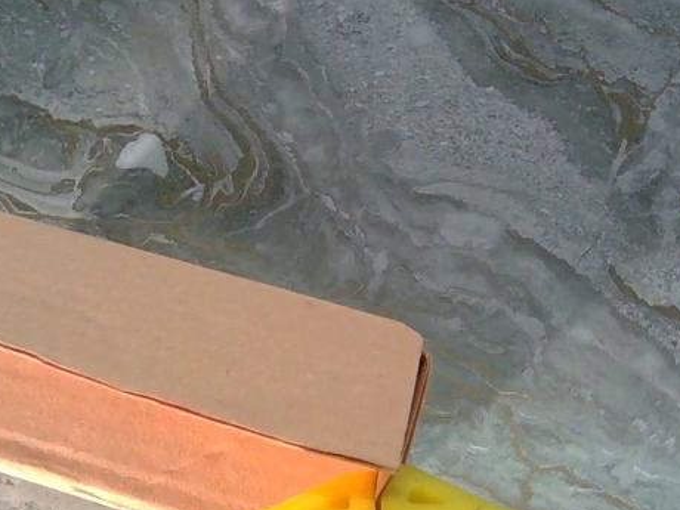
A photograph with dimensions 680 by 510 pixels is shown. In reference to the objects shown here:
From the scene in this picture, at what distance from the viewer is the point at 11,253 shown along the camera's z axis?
0.356 ft

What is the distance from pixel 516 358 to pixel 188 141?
0.155 meters

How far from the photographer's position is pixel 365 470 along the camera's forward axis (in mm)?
86

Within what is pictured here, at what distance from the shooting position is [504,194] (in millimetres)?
227

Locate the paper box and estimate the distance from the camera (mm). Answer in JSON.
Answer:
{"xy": [148, 328], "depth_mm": 100}

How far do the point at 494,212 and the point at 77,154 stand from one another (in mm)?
169

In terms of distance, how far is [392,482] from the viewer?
3.29 inches

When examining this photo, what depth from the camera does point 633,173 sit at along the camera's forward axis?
0.228 m

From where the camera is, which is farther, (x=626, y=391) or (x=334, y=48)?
(x=334, y=48)

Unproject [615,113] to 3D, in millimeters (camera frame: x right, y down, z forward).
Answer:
(115, -59, 237)

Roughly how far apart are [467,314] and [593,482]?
72 millimetres

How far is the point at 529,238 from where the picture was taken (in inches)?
8.67

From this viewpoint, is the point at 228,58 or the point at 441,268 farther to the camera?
the point at 228,58

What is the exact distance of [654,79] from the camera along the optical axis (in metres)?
0.242

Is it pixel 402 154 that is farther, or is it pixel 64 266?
pixel 402 154

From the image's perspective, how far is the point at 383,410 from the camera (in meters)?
0.091

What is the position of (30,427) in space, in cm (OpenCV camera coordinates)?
(-5.6, 3.1, 10.4)

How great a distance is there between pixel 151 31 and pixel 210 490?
0.704 ft
